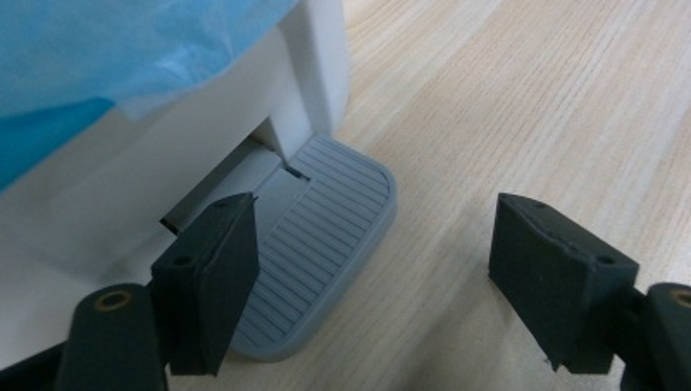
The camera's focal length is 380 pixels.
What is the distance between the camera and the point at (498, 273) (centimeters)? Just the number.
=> 9.9
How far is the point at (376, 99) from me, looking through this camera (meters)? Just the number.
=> 0.154
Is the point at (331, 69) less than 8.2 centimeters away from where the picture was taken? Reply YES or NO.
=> NO
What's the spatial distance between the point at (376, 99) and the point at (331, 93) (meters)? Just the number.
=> 0.035
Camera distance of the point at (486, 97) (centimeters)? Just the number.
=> 14.7
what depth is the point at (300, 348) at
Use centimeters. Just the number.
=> 10.5
